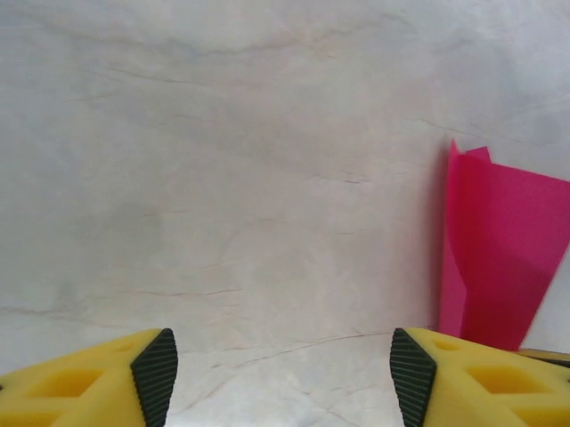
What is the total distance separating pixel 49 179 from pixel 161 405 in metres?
0.09

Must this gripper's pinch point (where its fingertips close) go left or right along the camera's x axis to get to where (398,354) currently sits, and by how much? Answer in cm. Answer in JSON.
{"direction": "right", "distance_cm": 3.1}

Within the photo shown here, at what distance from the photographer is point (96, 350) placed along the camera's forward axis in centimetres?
7.6

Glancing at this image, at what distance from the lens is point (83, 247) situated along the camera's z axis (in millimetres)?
133

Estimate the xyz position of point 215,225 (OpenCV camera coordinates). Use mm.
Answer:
(-28, 5, 154)

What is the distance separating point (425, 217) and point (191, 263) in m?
0.14

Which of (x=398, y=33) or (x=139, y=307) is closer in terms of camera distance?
(x=139, y=307)

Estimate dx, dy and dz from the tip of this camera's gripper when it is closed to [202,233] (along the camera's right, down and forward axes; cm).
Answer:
(-3.4, -2.7, 5.9)

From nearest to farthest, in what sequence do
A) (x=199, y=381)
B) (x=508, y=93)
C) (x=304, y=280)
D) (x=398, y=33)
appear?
1. (x=199, y=381)
2. (x=304, y=280)
3. (x=398, y=33)
4. (x=508, y=93)

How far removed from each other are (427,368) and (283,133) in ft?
0.40

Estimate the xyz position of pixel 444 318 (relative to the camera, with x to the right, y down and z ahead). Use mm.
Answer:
(95, 60, 199)

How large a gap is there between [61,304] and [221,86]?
4.35 inches

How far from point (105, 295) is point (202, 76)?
0.331 feet

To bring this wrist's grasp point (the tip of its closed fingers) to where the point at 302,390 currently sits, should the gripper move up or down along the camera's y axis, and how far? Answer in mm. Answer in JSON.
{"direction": "down", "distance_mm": 49}

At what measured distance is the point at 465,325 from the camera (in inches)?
7.36

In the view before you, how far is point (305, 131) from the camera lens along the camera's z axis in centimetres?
17.4

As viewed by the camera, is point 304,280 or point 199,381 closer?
point 199,381

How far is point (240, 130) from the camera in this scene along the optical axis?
0.526 ft

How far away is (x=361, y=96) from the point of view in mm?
189

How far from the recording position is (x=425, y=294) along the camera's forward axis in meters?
0.20

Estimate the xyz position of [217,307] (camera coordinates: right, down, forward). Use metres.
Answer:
(-0.027, 0.041, 0.153)

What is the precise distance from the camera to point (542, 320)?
0.801 feet

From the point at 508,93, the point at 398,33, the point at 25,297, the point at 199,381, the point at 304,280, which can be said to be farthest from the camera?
the point at 508,93

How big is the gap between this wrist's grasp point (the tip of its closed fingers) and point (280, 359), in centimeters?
7.8

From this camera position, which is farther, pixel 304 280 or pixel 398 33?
pixel 398 33

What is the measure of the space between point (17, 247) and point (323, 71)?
155mm

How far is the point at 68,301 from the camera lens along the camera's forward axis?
130mm
